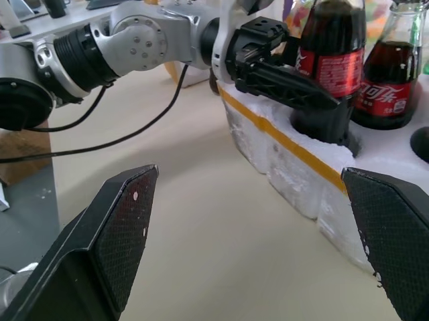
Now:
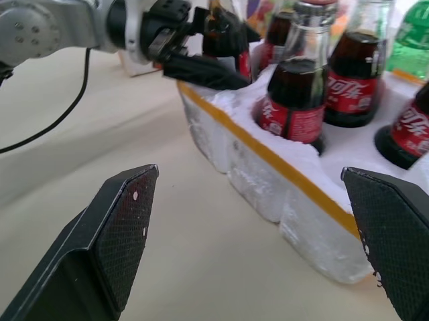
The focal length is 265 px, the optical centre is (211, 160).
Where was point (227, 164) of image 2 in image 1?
[267, 165]
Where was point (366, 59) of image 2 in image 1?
[401, 65]
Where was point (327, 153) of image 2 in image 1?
[362, 154]
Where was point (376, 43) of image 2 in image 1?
[410, 50]
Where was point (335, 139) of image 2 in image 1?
[371, 141]
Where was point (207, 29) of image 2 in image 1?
moved
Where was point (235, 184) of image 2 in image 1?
[274, 183]
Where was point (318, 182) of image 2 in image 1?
hidden
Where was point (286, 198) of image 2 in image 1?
[323, 195]
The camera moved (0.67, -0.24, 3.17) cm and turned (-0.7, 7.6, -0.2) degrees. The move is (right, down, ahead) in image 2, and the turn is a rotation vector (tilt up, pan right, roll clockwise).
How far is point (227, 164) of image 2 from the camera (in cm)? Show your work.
Match in image 1: (267, 165)
Lens distortion: small
Without the rotation = (267, 165) rotated by (0.7, -7.6, 0.2) degrees = (231, 162)
Disparity in x = 231 − 227 = 4 px, too small to triangulate
Estimated depth ≈ 28.1 cm
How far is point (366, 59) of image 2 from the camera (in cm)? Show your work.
Match in image 1: (401, 65)
Lens distortion: small
Without the rotation = (401, 65) rotated by (0.7, -7.6, 0.2) degrees = (353, 70)
Disparity in x = 353 − 366 = -13 px
Pixels from centre = 353 − 211 = 142 px
Depth = (focal length × move right − pixels from centre × move ahead) / disparity = (265 × 0.67 − 142 × 3.17) / (-13) = (177.55 − 450.14) / (-13) = -272.59 / (-13) = 21.0 cm
